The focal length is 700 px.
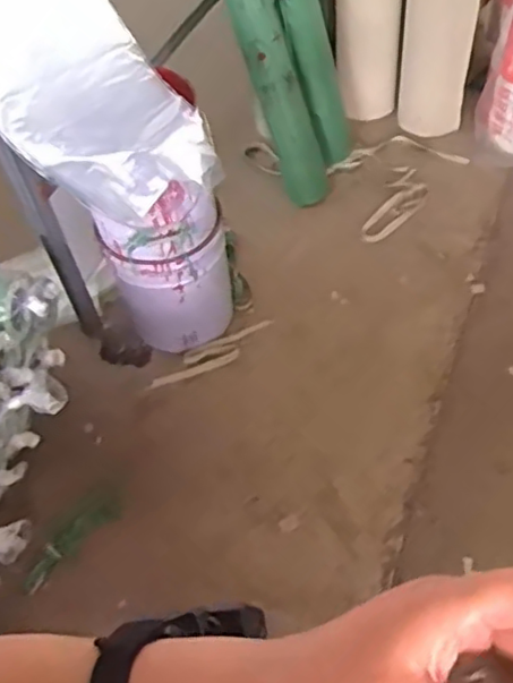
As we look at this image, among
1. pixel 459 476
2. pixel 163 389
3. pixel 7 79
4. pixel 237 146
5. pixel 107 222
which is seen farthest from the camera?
pixel 237 146

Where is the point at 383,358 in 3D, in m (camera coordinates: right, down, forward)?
(0.337, 0.045, 1.804)

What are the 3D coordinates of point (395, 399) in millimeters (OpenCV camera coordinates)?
(359, 148, 1750)

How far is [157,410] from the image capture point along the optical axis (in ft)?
6.04

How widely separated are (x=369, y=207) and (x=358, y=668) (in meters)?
1.98

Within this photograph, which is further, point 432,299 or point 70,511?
point 432,299

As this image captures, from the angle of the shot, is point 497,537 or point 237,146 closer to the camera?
point 497,537

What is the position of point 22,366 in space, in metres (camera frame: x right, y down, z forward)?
(-0.469, 0.049, 1.515)

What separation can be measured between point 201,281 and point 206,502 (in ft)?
1.73

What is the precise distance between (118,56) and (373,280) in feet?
3.07

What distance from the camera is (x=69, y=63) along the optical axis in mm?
1357

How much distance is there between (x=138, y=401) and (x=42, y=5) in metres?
0.94

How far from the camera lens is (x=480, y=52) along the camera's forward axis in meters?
2.26

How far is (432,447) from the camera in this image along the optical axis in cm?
170.7

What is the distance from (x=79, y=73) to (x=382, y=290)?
98.4cm

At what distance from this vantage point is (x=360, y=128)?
236.1 cm

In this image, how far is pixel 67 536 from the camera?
170.4 cm

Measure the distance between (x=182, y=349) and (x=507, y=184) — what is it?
3.677ft

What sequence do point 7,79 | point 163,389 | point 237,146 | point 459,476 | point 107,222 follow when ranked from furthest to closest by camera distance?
point 237,146 > point 163,389 > point 459,476 > point 107,222 > point 7,79

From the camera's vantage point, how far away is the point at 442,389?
1.76 metres

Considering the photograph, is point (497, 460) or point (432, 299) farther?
point (432, 299)

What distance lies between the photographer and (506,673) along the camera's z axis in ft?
0.99

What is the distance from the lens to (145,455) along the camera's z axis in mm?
1791
